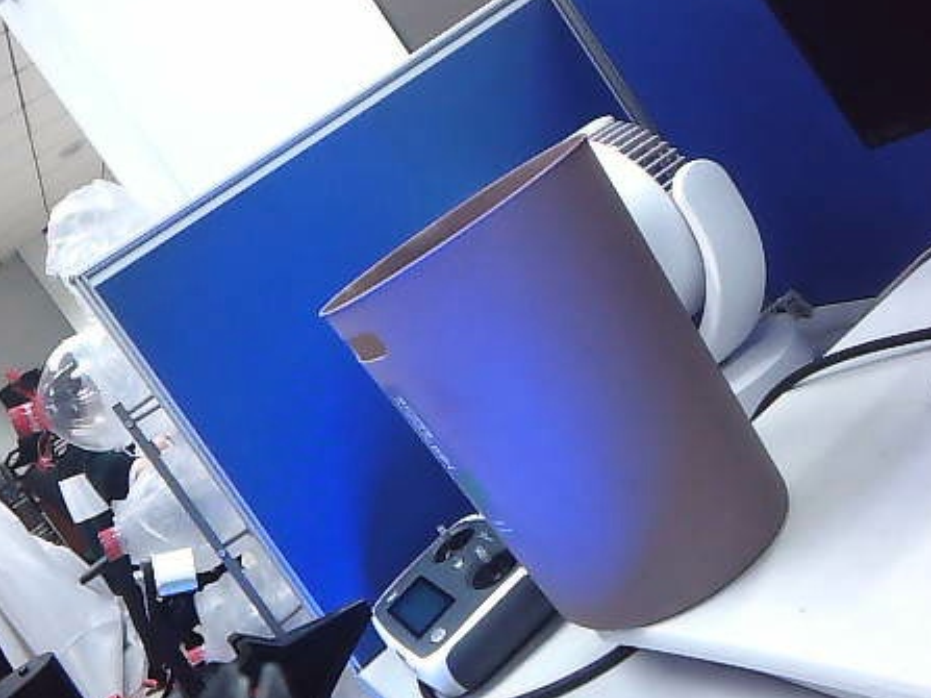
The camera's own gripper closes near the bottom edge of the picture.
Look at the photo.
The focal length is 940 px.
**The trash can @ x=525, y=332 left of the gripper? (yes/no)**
no

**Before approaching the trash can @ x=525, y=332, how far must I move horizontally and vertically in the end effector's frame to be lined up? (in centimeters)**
Go 10 centimeters right and 20 centimeters down.

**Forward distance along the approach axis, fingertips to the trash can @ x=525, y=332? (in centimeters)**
I'd say 37 centimeters.

